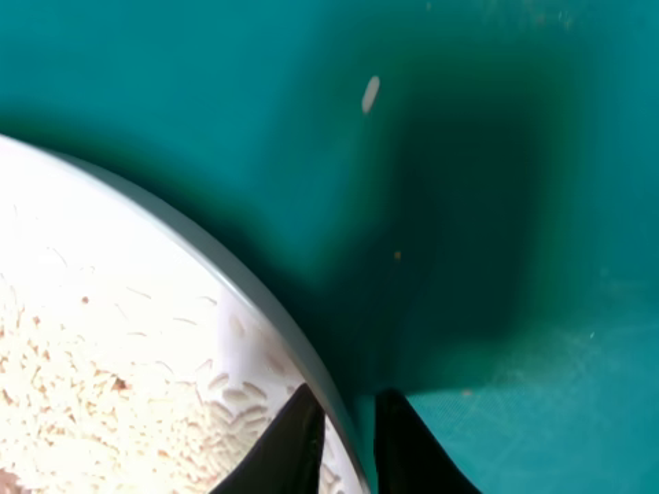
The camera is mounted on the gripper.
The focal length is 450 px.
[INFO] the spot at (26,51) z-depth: 97 mm
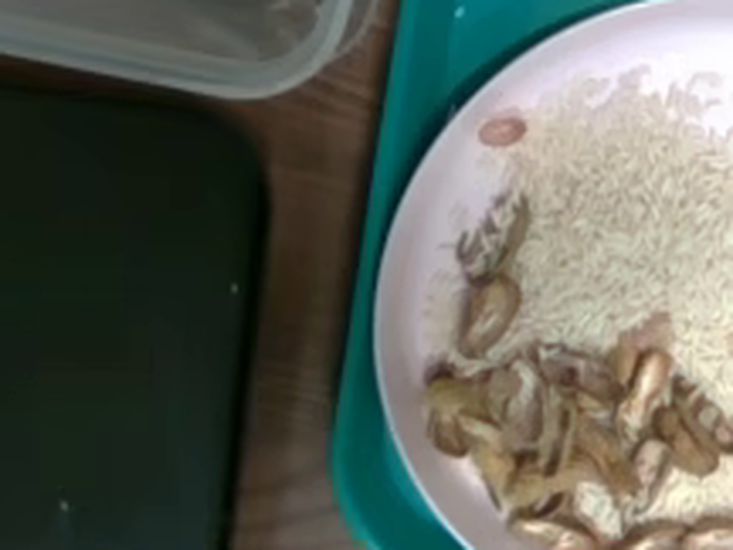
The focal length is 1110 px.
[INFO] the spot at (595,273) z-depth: 307 mm
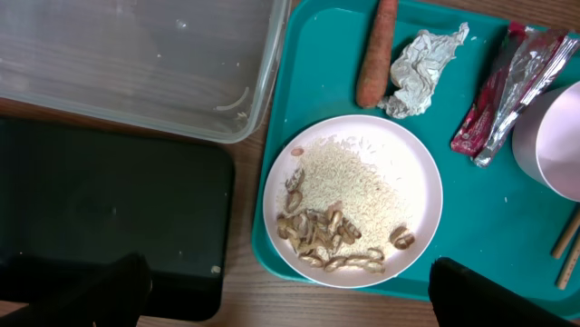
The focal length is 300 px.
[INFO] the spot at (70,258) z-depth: 326 mm
